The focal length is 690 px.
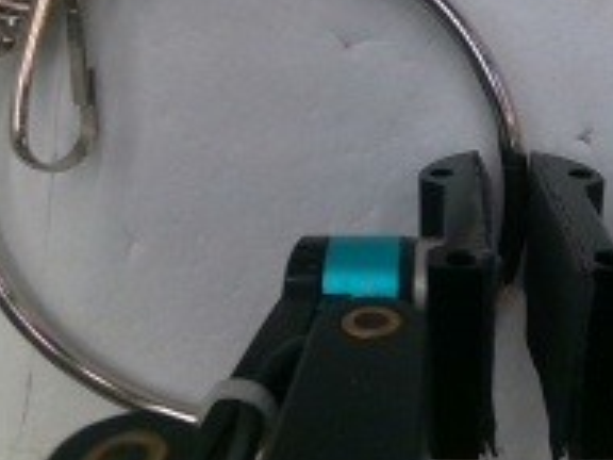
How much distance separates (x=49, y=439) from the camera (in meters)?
0.132

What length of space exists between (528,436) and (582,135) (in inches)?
2.00

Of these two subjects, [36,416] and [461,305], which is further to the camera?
[36,416]

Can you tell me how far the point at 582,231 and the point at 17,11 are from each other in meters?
0.082

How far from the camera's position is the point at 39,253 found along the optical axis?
0.121m

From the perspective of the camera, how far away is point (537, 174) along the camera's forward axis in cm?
8.4

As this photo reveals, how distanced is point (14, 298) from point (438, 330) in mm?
81

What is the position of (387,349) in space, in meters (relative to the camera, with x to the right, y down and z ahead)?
(0.007, 0.011, 0.062)

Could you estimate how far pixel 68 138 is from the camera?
11.5cm

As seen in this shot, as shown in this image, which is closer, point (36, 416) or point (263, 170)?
point (263, 170)

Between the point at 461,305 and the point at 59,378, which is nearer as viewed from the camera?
the point at 461,305

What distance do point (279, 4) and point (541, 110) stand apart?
0.041 metres

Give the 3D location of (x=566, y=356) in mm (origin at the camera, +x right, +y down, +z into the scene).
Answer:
(28, 14, 72)

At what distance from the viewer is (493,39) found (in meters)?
0.096

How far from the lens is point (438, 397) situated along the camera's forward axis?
2.86 inches

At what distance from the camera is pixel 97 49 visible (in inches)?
4.28

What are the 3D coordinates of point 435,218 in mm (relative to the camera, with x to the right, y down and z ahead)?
(16, -1, 84)

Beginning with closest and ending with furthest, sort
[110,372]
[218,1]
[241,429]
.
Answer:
[241,429] < [218,1] < [110,372]

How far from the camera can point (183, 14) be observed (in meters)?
0.104

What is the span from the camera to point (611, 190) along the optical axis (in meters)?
0.098

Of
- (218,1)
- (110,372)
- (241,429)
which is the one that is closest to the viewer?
(241,429)

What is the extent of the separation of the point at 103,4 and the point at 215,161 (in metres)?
0.028
